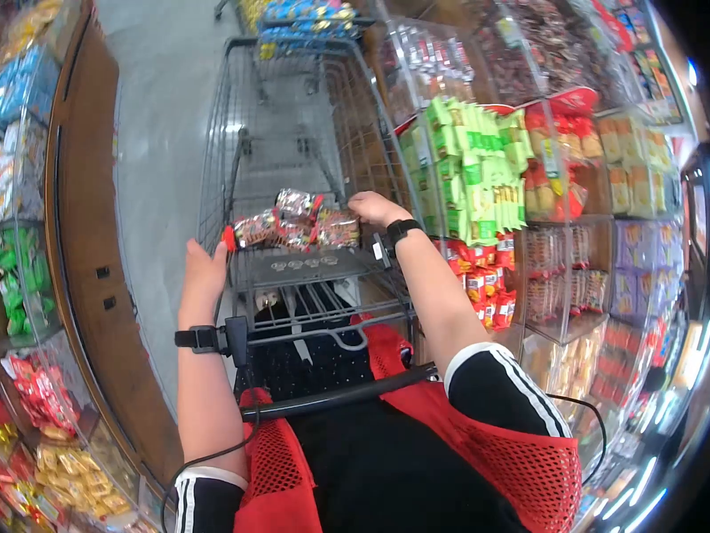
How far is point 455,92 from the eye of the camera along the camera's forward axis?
24.91 inches

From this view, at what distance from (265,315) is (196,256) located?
0.877 m

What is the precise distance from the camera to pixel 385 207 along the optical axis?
0.491 m

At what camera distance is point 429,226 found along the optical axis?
678 millimetres

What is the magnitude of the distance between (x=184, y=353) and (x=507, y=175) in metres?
0.748

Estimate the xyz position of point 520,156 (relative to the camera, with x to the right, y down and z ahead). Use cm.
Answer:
(42.3, -26.4, 55.0)

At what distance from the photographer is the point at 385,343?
1.856 feet

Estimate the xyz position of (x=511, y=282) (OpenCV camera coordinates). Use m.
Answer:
(0.489, 0.054, 0.746)

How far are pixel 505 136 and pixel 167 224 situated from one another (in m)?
1.375

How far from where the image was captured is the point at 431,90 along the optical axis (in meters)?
0.607

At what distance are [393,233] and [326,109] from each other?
1.221 meters

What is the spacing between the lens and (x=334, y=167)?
1.340 metres

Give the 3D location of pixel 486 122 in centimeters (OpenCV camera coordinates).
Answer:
(34.2, -35.0, 55.5)

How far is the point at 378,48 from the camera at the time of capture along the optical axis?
2.227ft

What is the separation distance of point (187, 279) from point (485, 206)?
60.4 cm

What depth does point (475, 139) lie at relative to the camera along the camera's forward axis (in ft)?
1.761

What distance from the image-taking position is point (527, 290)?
27.81 inches

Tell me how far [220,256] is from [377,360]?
34.8 centimetres
